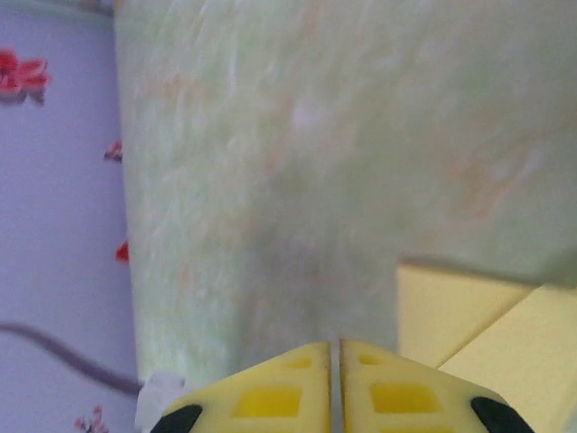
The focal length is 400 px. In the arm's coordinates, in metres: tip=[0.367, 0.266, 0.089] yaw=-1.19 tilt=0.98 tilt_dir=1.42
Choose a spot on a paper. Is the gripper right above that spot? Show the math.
Paper: pixel (517, 335)
Spot straight below the gripper: (503, 303)
Error right in the image ≈ 0.004 m
Error up in the image ≈ -0.010 m
Image right, in the arm's axes = (cos(yaw), sin(yaw)) = (cos(-1.19), sin(-1.19)) = (0.372, -0.928)
Image up, in the arm's axes = (-sin(yaw), cos(yaw)) = (0.928, 0.372)
Move = error right × image right + error up × image up = 0.004 × (0.372, -0.928) + (-0.010) × (0.928, 0.372) = (-0.008, -0.007) m
Goal = tip + move = (0.367, 0.266) + (-0.008, -0.007) = (0.359, 0.259) m
Distance to move = √((-0.008)² + (-0.007)²) = 0.011 m
Lined up (within 0.02 m)? 0.011 < 0.02, so yes
